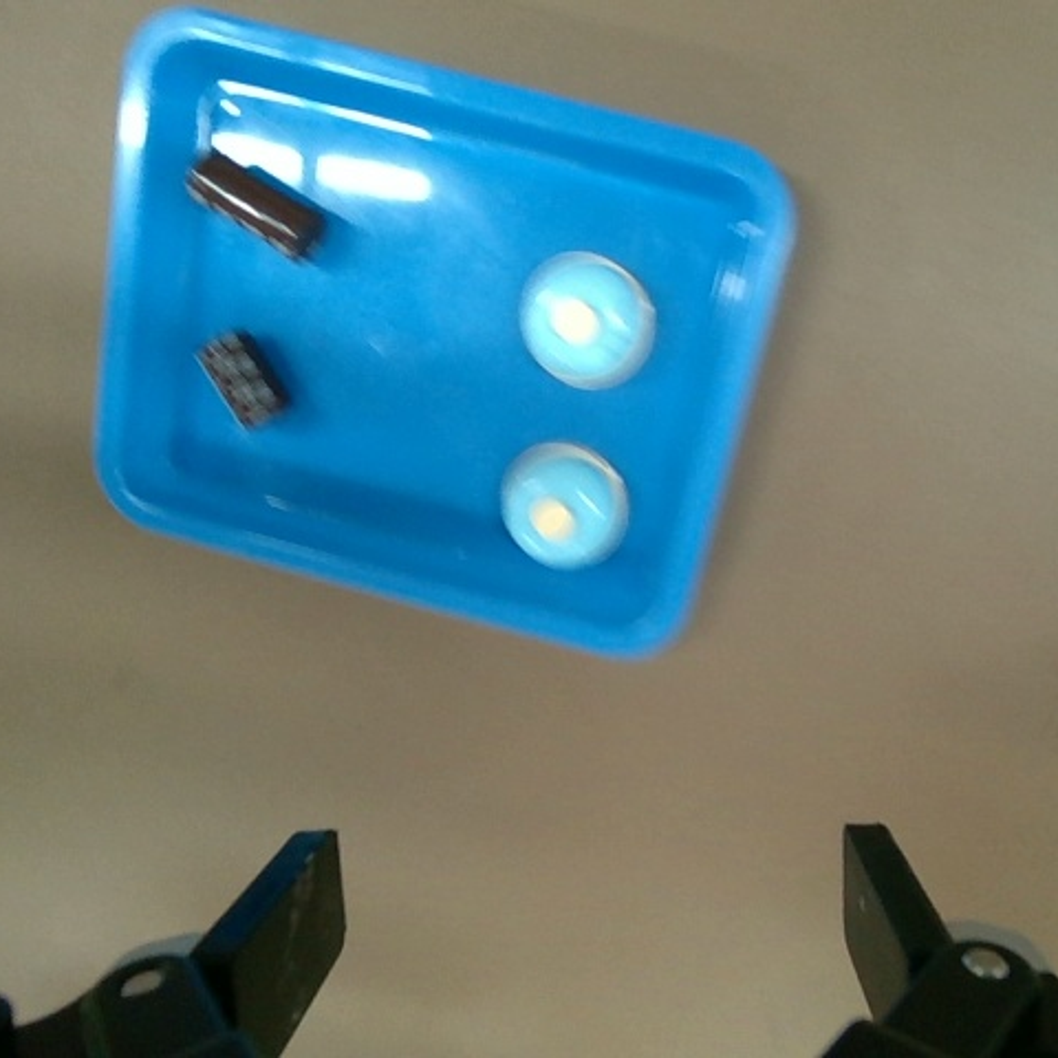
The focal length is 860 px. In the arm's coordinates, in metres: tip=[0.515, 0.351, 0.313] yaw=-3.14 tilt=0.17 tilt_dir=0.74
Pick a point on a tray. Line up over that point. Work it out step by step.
Tray: pixel (455, 181)
Going straight down, the gripper lands at: (689, 524)
Error right in the image ≈ -0.123 m
Error up in the image ≈ 0.172 m
Image right, in the arm's axes = (cos(yaw), sin(yaw)) = (cos(-3.14), sin(-3.14)) = (-1.000, -0.002)
Image up, in the arm's axes = (-sin(yaw), cos(yaw)) = (0.002, -1.000)
Move = error right · image right + error up · image up = -0.123 · (-1.000, -0.002) + 0.172 · (0.002, -1.000) = (0.123, -0.172) m
Target = tip + move = (0.515, 0.351) + (0.123, -0.172) = (0.638, 0.179) m
Distance to move = √(0.123² + (-0.172)²) = 0.211 m
Lined up already (within 0.02 m)? 0.211 ≥ 0.02, so no
